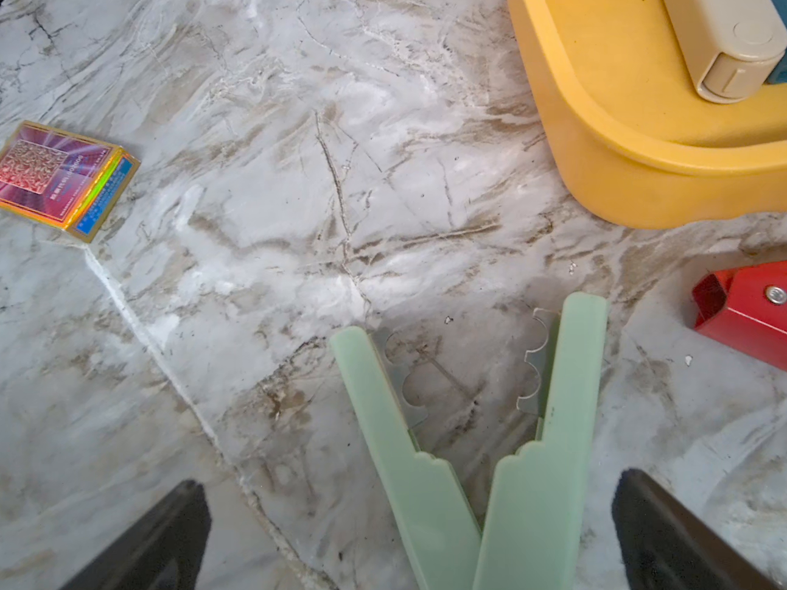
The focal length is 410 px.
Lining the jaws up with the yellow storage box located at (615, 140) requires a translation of 7.1 cm right and 6.1 cm up.
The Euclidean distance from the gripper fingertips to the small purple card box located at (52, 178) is 28.6 cm.
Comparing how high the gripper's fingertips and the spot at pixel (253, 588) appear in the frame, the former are higher.
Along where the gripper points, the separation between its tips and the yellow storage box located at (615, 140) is 7.7 cm.
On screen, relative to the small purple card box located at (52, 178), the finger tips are lower.
